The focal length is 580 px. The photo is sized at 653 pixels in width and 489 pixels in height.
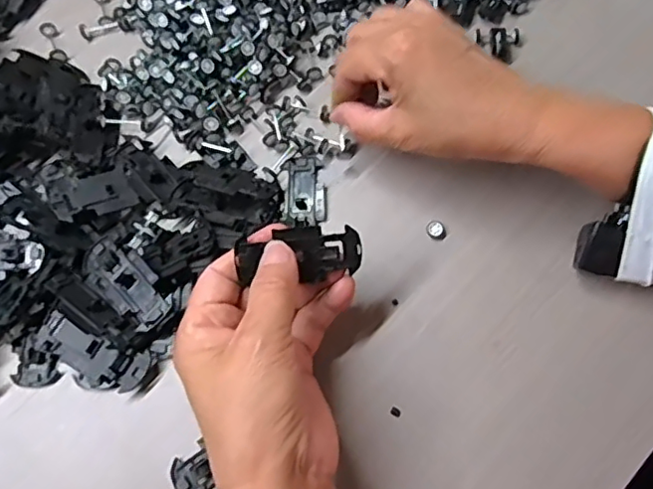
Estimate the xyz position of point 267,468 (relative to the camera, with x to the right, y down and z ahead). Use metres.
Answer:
(-0.024, 0.095, 0.251)

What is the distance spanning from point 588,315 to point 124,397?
27.5 centimetres

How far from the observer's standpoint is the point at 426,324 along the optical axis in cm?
34.2

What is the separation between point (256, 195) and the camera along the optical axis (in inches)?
14.38

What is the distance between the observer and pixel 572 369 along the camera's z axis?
1.065 feet

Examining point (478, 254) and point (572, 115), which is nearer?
point (572, 115)

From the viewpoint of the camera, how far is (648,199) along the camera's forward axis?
0.28 m

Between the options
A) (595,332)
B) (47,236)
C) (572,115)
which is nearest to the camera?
(572,115)

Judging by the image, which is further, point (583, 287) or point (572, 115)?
point (583, 287)

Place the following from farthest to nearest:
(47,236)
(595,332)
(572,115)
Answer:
1. (47,236)
2. (595,332)
3. (572,115)

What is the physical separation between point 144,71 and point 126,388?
20.7 cm

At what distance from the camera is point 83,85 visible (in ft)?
1.39

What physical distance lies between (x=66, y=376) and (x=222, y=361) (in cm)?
13.5

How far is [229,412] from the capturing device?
0.26 meters

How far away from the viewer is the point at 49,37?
0.45 metres

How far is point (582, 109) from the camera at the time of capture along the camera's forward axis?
0.30m

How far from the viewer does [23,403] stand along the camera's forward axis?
0.36 m

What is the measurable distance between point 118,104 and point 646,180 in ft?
1.11

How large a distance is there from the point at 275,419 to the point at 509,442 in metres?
0.14

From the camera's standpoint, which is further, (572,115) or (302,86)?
(302,86)

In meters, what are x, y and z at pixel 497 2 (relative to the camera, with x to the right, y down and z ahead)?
(0.126, -0.179, 0.411)

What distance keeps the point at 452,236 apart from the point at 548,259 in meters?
0.06

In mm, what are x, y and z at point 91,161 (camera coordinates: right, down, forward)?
(-150, -54, 402)
